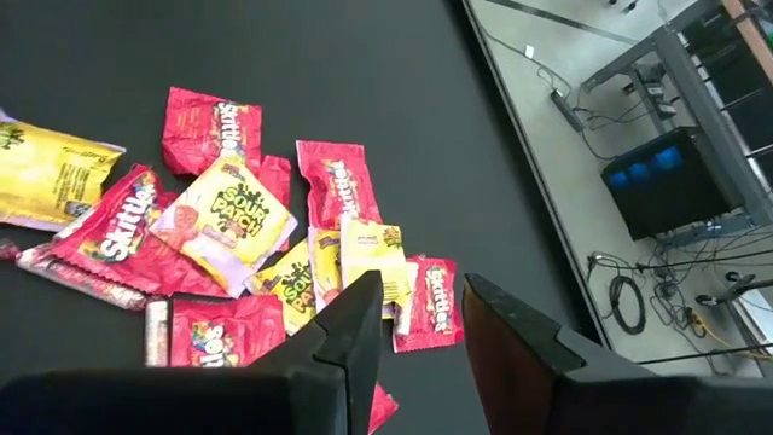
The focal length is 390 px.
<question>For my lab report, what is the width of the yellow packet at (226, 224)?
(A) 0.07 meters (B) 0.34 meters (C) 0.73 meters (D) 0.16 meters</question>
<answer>A</answer>
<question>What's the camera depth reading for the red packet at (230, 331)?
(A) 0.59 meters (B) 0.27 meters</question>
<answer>B</answer>
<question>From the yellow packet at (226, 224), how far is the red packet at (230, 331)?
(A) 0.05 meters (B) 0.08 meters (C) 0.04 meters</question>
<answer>B</answer>
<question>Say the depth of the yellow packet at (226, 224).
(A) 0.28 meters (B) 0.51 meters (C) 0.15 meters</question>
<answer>A</answer>
